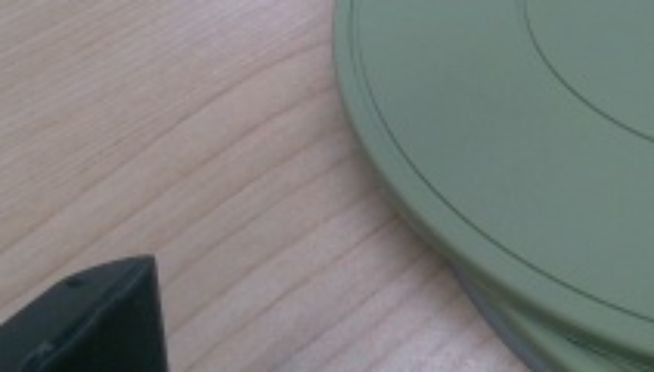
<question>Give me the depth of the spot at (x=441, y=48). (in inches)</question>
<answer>~4.8 inches.</answer>
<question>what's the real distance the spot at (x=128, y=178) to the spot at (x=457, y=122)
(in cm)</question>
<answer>~7.1 centimeters.</answer>
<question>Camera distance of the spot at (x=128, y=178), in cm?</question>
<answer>~14.4 centimeters.</answer>
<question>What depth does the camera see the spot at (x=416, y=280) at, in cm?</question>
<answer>~12.1 centimeters.</answer>
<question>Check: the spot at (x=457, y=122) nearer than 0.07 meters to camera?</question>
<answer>No.</answer>
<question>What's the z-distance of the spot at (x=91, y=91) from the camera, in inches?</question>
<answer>~6.3 inches.</answer>
